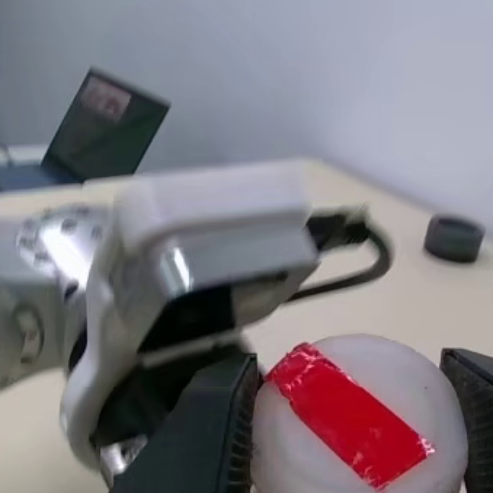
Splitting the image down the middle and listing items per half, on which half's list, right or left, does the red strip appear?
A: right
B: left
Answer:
A
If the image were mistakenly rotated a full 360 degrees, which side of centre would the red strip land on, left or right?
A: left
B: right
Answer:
B
